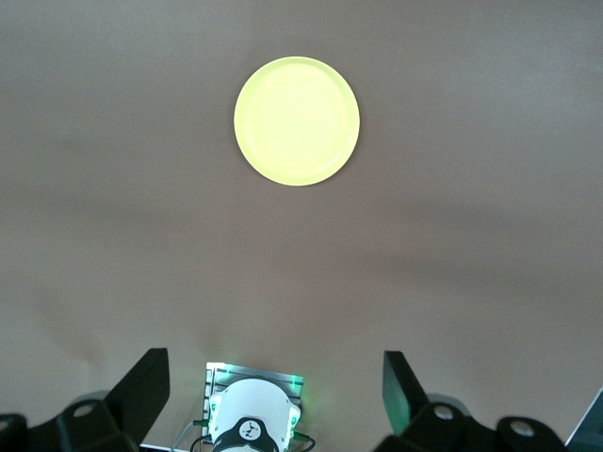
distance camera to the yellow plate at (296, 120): 548 millimetres
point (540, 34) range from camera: 496 millimetres
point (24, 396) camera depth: 763 millimetres
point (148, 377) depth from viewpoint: 129 millimetres
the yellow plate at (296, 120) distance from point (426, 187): 230 millimetres
